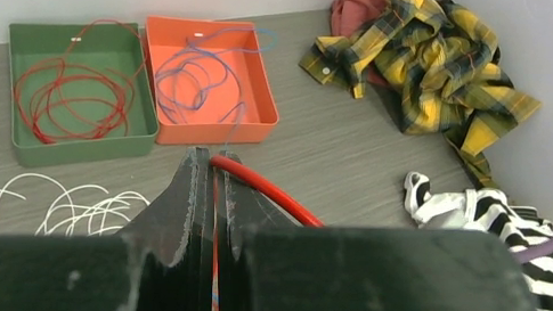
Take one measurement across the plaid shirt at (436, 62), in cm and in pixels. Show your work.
Physical size ≈ 21.3 cm
Edge pixels: (400, 120), (469, 11)
Size in pixels = √((469 − 400)² + (120 − 11)²) = 129 px
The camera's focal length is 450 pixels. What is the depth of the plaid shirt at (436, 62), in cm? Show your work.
Distance from the camera = focal length × physical size / size in pixels = 450 × 21.3 / 129 = 74.3 cm
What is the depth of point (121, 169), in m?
0.62
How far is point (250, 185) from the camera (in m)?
0.10
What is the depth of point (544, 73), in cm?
71.5
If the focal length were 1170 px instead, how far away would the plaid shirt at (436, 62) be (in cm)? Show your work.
Distance from the camera = focal length × physical size / size in pixels = 1170 × 21.3 / 129 = 193.2 cm
